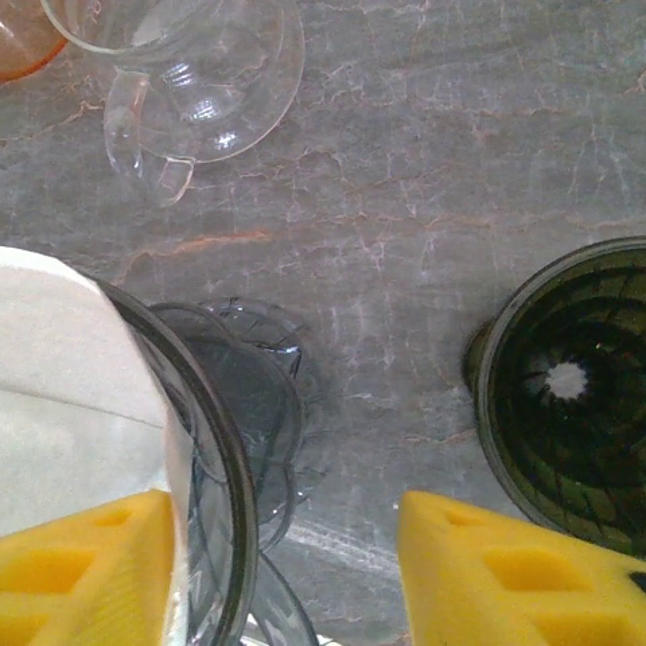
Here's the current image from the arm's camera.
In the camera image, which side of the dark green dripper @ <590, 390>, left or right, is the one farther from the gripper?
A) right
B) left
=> A)
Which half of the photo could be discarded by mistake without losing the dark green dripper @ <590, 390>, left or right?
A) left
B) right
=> A)
